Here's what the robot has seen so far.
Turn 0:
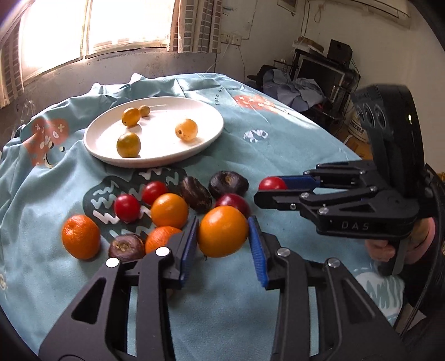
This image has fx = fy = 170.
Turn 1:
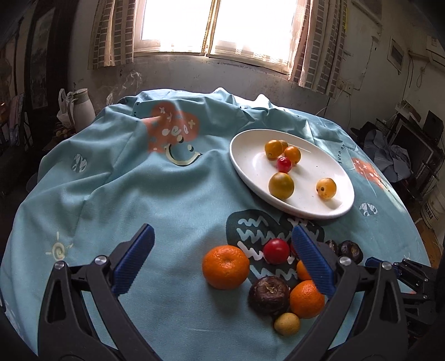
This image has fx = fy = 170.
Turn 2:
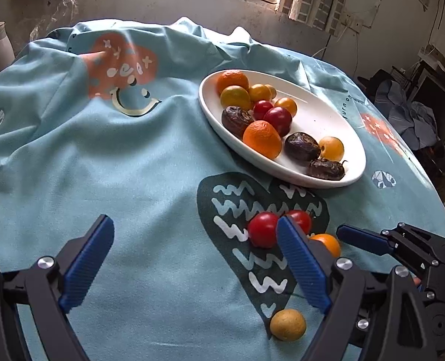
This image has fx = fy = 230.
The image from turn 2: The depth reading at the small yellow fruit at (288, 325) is 13.5 cm.
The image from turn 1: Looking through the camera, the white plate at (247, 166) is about 29.9 cm away.
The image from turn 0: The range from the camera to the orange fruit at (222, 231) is 10.6 cm.
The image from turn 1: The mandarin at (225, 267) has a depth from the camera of 13.6 cm.
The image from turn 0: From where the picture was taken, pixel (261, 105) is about 44.7 cm away.
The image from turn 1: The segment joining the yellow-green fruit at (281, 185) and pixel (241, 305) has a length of 16.4 cm.
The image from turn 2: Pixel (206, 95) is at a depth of 28.0 cm.
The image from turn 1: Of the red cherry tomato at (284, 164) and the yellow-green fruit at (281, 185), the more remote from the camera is the red cherry tomato.
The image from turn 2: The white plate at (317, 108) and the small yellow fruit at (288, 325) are 35.2 cm apart.
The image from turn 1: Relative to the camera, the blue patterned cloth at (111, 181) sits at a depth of 20.7 cm.
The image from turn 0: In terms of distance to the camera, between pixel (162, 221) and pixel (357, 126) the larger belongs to pixel (357, 126).
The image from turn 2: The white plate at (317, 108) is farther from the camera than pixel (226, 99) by 9.4 cm.
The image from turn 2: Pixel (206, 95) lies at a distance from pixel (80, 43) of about 22.9 cm.
